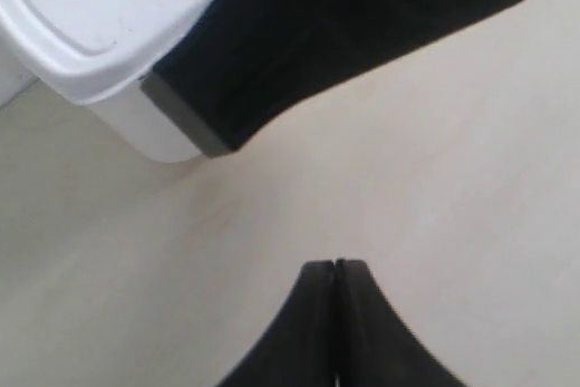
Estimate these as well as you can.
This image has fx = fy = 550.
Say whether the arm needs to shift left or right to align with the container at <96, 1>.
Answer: Left.
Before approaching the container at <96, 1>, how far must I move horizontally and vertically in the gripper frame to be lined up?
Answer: Left by 8.7 centimetres, up by 5.3 centimetres.
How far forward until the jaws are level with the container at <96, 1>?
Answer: 10.9 centimetres.
